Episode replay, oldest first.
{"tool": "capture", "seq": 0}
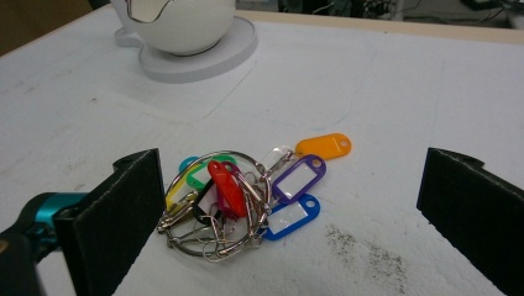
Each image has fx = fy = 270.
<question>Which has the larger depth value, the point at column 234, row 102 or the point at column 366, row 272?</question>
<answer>the point at column 234, row 102</answer>
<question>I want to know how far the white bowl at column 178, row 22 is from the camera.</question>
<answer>approx. 29.0 centimeters</answer>
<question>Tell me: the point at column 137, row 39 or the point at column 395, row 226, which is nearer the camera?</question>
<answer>the point at column 395, row 226</answer>
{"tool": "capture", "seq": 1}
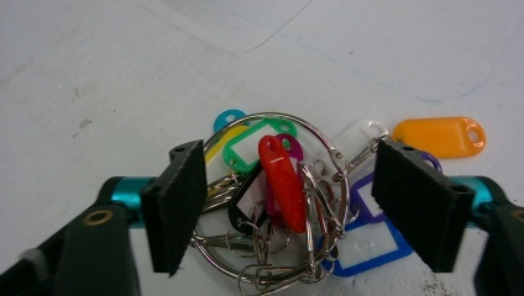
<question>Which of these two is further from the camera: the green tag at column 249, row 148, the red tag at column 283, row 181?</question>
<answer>the green tag</answer>
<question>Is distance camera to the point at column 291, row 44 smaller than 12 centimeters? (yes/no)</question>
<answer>no</answer>
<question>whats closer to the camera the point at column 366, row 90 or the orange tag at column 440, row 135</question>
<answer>the orange tag at column 440, row 135</answer>
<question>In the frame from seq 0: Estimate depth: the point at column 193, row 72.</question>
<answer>approx. 32.1 centimeters</answer>
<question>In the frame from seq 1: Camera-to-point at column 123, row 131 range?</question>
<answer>approx. 17.3 centimeters</answer>
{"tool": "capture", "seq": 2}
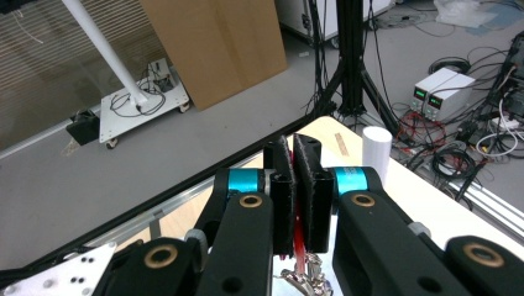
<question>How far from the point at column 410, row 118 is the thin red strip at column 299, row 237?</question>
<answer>approx. 147.4 centimeters</answer>
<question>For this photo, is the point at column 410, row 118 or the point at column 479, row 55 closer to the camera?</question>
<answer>the point at column 410, row 118</answer>
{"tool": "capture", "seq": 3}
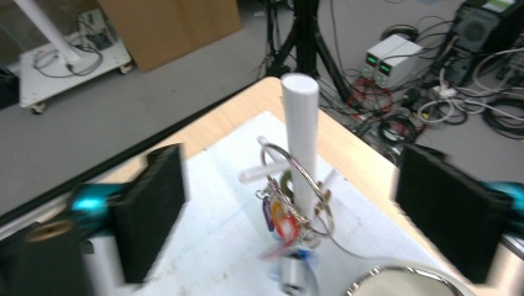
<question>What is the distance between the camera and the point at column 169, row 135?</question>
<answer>approx. 137.7 centimeters</answer>
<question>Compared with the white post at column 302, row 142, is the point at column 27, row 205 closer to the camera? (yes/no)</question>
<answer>no</answer>
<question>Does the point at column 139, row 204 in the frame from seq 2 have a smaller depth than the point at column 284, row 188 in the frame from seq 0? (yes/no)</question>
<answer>no</answer>
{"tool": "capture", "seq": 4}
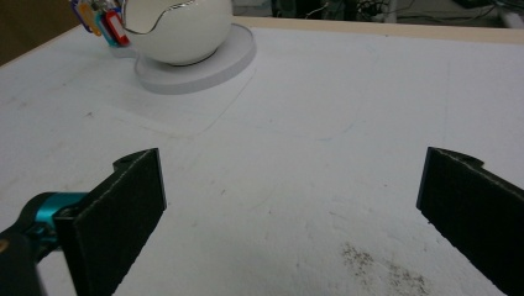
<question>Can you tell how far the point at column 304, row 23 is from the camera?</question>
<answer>approx. 43.4 centimeters</answer>
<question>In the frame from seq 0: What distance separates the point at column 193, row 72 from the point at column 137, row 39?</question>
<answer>approx. 16.1 centimeters</answer>
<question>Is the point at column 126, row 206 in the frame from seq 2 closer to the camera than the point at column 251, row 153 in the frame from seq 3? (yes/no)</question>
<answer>no</answer>
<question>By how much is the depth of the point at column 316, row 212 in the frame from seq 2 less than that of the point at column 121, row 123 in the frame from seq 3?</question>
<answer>139.8 centimeters</answer>
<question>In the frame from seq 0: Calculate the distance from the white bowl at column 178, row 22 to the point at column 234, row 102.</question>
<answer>approx. 10.7 centimeters</answer>
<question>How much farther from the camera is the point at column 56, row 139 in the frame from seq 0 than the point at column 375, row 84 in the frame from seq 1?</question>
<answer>12.5 centimeters</answer>
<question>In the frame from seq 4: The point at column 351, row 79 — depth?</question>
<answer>approx. 28.7 centimeters</answer>
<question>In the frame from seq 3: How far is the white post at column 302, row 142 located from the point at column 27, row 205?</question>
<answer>approx. 152.1 centimeters</answer>
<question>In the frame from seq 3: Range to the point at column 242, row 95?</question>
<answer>approx. 55.3 centimeters</answer>
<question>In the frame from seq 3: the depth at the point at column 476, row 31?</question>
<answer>approx. 110.2 centimeters</answer>
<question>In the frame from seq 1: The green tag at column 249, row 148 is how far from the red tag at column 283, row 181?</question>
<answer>approx. 3.0 centimeters</answer>
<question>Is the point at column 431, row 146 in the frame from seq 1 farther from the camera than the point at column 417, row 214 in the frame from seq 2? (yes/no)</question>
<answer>no</answer>
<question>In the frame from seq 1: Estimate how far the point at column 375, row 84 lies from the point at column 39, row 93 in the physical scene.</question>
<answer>approx. 23.9 centimeters</answer>
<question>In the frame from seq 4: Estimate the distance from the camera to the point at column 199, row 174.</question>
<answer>approx. 23.1 centimeters</answer>
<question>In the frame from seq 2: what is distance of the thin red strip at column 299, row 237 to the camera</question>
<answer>approx. 9.0 centimeters</answer>
